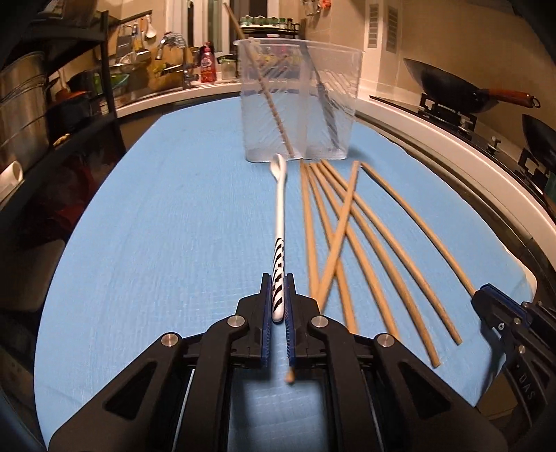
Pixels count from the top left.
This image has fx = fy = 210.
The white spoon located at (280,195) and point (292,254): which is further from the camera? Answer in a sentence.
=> Comparing the white spoon located at (280,195) with point (292,254), the object at greater depth is the white spoon located at (280,195).
